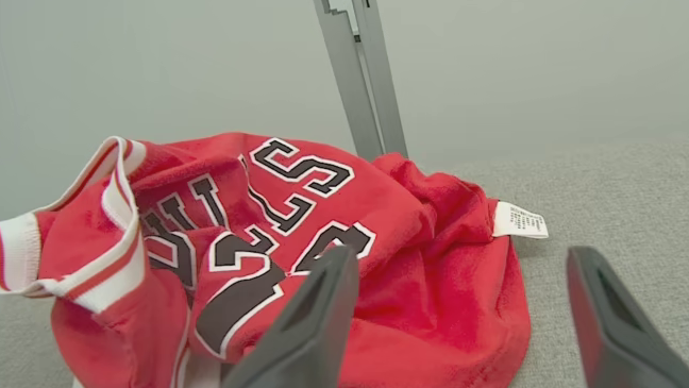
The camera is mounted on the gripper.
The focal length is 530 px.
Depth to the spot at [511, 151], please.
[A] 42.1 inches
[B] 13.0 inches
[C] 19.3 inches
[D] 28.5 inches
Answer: D
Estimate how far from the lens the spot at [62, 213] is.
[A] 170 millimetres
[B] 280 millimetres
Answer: B
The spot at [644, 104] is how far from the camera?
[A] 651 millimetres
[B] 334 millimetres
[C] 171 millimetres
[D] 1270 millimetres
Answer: A
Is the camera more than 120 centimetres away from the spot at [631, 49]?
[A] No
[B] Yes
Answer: A
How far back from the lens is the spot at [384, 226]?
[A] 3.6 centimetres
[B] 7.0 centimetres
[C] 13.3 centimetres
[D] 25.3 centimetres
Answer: D
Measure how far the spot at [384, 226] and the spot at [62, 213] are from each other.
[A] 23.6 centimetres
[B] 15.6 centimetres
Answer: B
